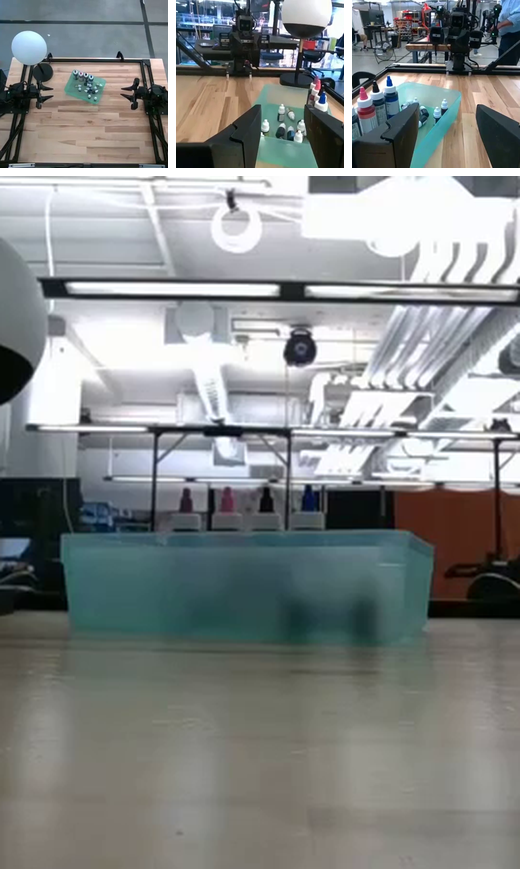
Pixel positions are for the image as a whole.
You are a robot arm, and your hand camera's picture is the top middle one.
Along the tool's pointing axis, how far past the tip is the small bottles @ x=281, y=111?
26 cm
